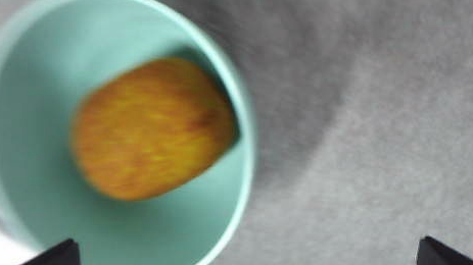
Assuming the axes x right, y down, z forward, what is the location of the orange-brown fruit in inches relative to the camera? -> -1.5, -0.3, 7.3
